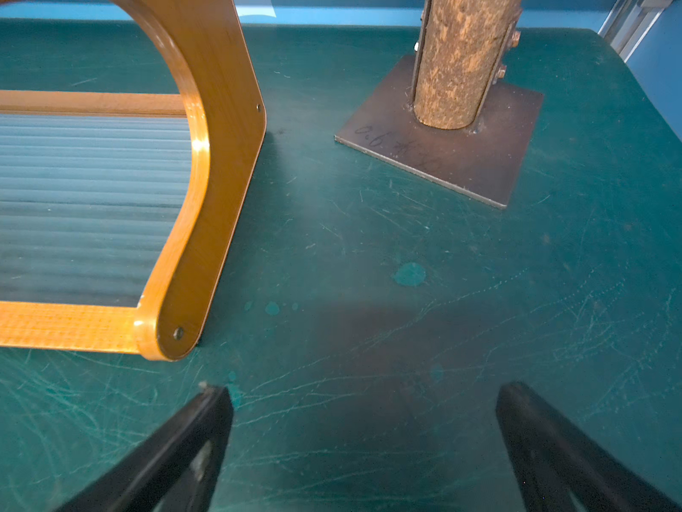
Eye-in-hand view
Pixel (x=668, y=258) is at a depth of 185 mm.
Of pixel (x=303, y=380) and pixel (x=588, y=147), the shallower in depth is pixel (x=303, y=380).
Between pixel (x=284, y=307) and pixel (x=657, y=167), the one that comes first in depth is pixel (x=284, y=307).
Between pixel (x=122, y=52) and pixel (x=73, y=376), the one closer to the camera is pixel (x=73, y=376).
